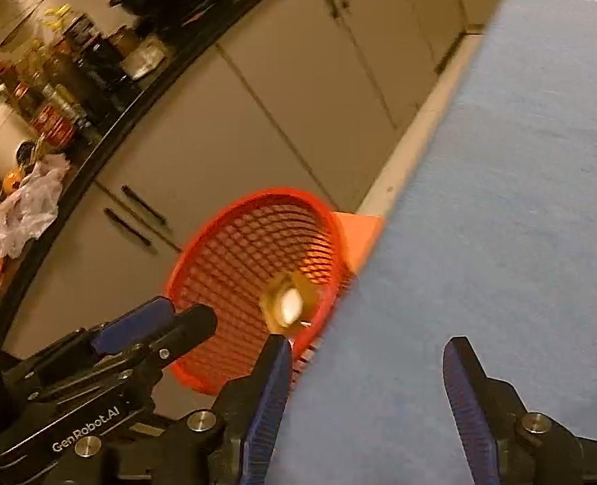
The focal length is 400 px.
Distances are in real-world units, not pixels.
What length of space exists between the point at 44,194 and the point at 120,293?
0.27 meters

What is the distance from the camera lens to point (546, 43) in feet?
1.08

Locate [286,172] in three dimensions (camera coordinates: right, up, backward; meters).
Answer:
(-0.035, 0.186, -1.049)

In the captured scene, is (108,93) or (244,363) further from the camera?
(108,93)

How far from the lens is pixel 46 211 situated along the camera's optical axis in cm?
62.0

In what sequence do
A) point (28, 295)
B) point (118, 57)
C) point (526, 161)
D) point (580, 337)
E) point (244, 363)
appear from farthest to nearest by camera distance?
point (118, 57)
point (28, 295)
point (244, 363)
point (526, 161)
point (580, 337)

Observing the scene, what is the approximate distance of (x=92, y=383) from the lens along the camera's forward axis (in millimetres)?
153

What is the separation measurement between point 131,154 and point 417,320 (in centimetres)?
67.7

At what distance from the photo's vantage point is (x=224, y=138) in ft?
2.89

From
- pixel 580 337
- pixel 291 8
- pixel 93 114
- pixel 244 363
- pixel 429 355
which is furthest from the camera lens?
pixel 291 8

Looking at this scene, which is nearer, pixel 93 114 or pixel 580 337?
pixel 580 337

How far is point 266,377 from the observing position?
9.4cm

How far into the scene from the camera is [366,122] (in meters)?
1.23

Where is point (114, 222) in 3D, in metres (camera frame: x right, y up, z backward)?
(-0.376, 0.039, -0.747)

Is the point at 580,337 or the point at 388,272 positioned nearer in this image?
the point at 580,337

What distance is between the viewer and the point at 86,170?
0.67m

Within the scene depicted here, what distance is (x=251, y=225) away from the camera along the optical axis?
1.423 ft

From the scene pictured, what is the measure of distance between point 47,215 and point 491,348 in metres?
0.72

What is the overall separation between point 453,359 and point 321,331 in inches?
7.38

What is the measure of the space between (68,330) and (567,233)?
2.781 ft

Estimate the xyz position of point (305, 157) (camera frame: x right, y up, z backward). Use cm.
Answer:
(1.6, 23.4, -108.1)

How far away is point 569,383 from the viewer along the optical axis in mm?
180

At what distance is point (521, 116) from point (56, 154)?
2.827 ft
